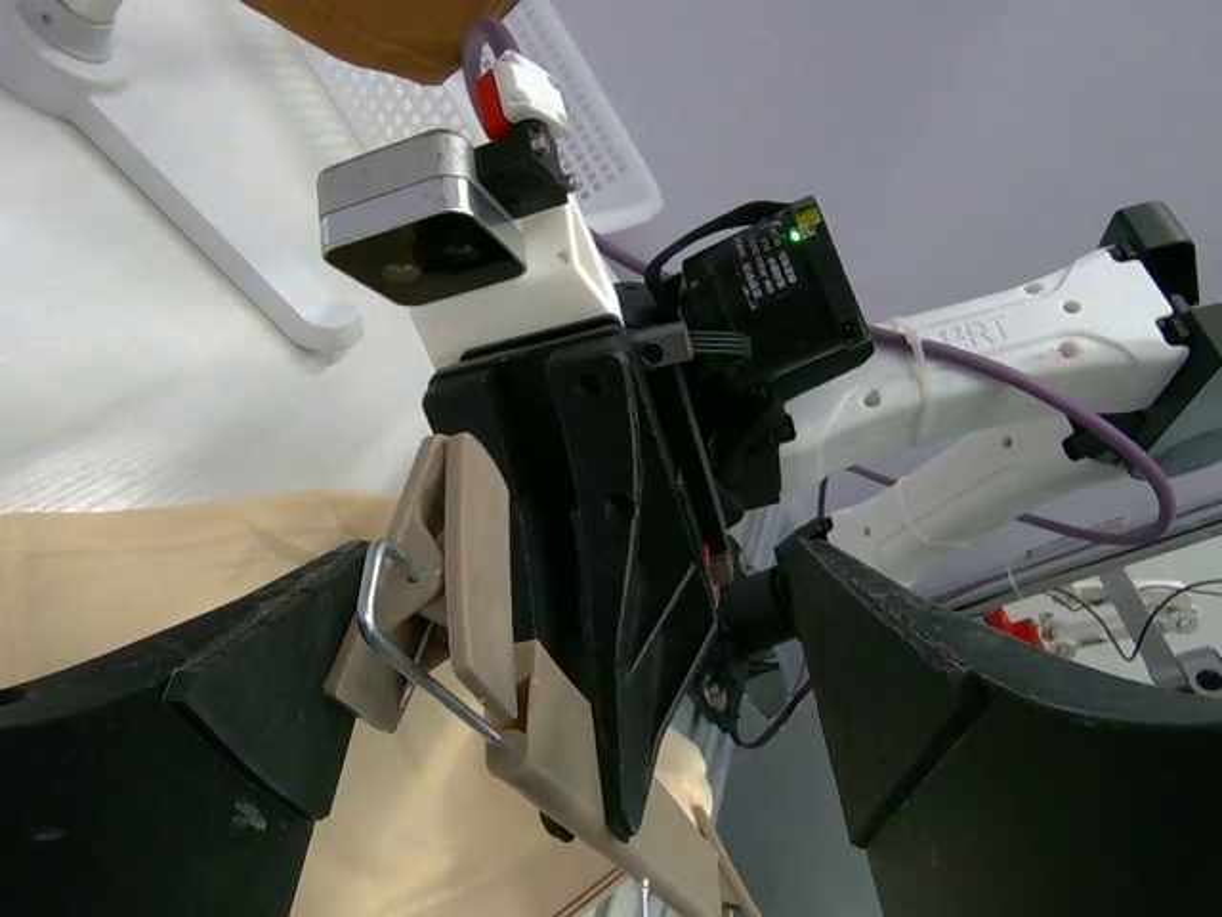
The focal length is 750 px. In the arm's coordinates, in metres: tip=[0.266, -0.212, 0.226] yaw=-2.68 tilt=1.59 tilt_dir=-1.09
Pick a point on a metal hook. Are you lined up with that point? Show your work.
Metal hook: at (384, 549)
Going straight down, the gripper lands at: (124, 788)
Error right in the picture ≈ -0.036 m, after correcting for the viewing angle (in raw pixels, the point is right of the landing spot)
Error up in the picture ≈ -0.012 m, after correcting for the viewing angle (in raw pixels, the point is above the landing spot)
Picture right, in the arm's axes = (cos(yaw), sin(yaw)) = (cos(-2.68), sin(-2.68)) = (-0.895, -0.445)
Picture up, in the arm's axes = (-sin(yaw), cos(yaw)) = (0.445, -0.895)
Move = error right × picture right + error up × picture up = -0.036 × (-0.895, -0.445) + (-0.012) × (0.445, -0.895) = (0.027, 0.027) m
New position = tip + move = (0.266, -0.212) + (0.027, 0.027) = (0.293, -0.185) m
Length of the move = √(0.027² + 0.027²) = 0.038 m
Lined up (within 0.02 m)? 0.038 ≥ 0.02, so no
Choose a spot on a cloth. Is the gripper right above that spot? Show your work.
Cloth: at (409, 39)
Going straight down, the gripper lands at: (124, 788)
Error right in the picture ≈ -0.064 m, after correcting for the viewing angle (in raw pixels, the point is right of the landing spot)
Error up in the picture ≈ 0.181 m
Picture right, in the arm's axes = (cos(yaw), sin(yaw)) = (cos(-2.68), sin(-2.68)) = (-0.895, -0.445)
Picture up, in the arm's axes = (-sin(yaw), cos(yaw)) = (0.445, -0.895)
Move = error right × picture right + error up × picture up = -0.064 × (-0.895, -0.445) + 0.181 × (0.445, -0.895) = (0.138, -0.134) m
New position = tip + move = (0.266, -0.212) + (0.138, -0.134) = (0.404, -0.346) m
Length of the move = √(0.138² + (-0.134)²) = 0.192 m
Lined up (within 0.02 m)? 0.192 ≥ 0.02, so no
